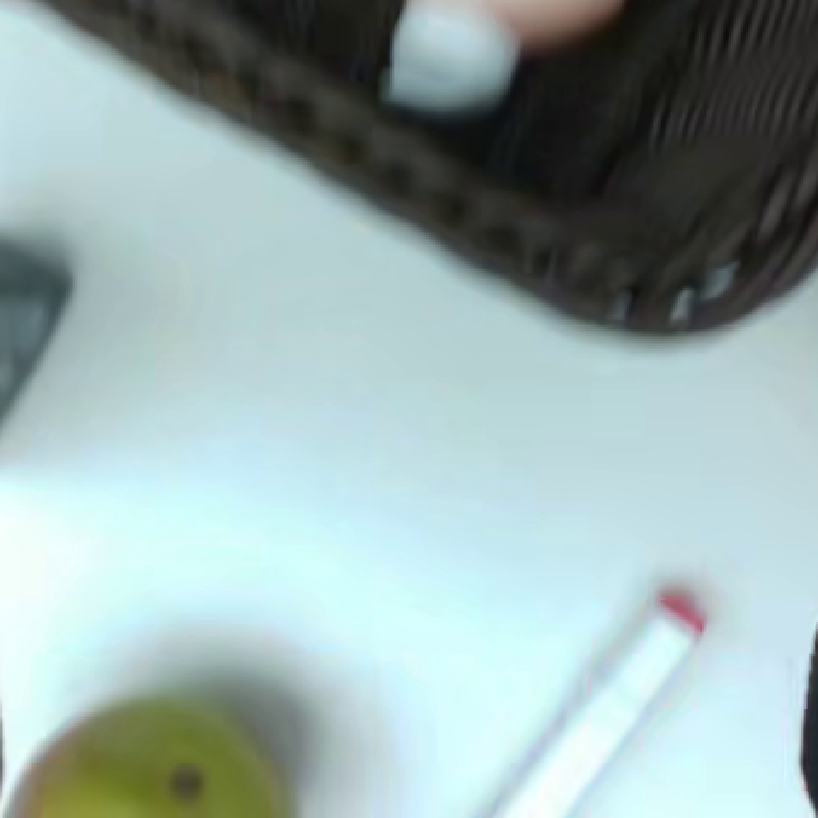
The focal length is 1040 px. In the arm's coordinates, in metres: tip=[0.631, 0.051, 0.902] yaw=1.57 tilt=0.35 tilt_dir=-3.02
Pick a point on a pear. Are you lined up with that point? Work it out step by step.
Pear: pixel (152, 757)
Spot straight below the gripper: (392, 493)
Offset right in the picture ≈ -0.055 m
Offset up in the picture ≈ -0.056 m
Picture right, in the arm's axes = (cos(yaw), sin(yaw)) = (cos(1.57), sin(1.57)) = (0.001, 1.000)
Picture up, in the arm's axes = (-sin(yaw), cos(yaw)) = (-1.000, 0.001)
Move = offset right · picture right + offset up · picture up = -0.055 · (0.001, 1.000) + (-0.056) · (-1.000, 0.001) = (0.056, -0.055) m
New position = tip + move = (0.631, 0.051) + (0.056, -0.055) = (0.687, -0.004) m
Distance to move = √(0.056² + (-0.055)²) = 0.078 m
Lined up (within 0.02 m)? 0.078 ≥ 0.02, so no
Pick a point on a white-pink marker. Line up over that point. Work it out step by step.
White-pink marker: pixel (549, 784)
Spot straight below the gripper: (392, 493)
Offset right in the picture ≈ 0.041 m
Offset up in the picture ≈ -0.074 m
Picture right, in the arm's axes = (cos(yaw), sin(yaw)) = (cos(1.57), sin(1.57)) = (0.001, 1.000)
Picture up, in the arm's axes = (-sin(yaw), cos(yaw)) = (-1.000, 0.001)
Move = offset right · picture right + offset up · picture up = 0.041 · (0.001, 1.000) + (-0.074) · (-1.000, 0.001) = (0.074, 0.041) m
New position = tip + move = (0.631, 0.051) + (0.074, 0.041) = (0.705, 0.092) m
Distance to move = √(0.074² + 0.041²) = 0.085 m
Lined up already (within 0.02 m)? 0.085 ≥ 0.02, so no
